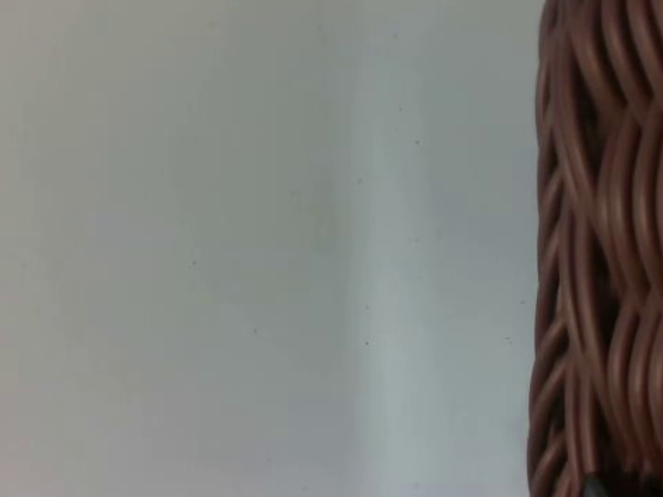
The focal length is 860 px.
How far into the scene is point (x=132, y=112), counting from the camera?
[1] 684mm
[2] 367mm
2
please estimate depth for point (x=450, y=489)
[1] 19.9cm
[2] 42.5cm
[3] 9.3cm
2
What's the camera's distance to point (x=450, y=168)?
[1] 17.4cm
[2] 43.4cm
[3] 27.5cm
2
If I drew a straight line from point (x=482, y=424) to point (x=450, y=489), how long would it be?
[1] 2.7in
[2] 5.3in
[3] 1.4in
3
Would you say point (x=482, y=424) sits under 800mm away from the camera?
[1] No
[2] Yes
2
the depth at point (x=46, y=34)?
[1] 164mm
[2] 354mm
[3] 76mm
2
